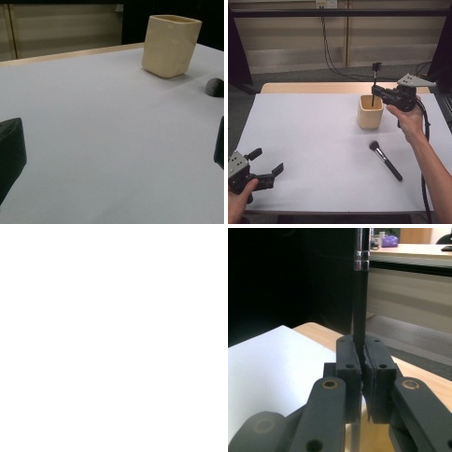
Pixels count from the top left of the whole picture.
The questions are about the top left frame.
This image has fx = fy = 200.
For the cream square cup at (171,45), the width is 10 centimeters.
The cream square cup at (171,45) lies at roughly 37 centimeters from the camera.
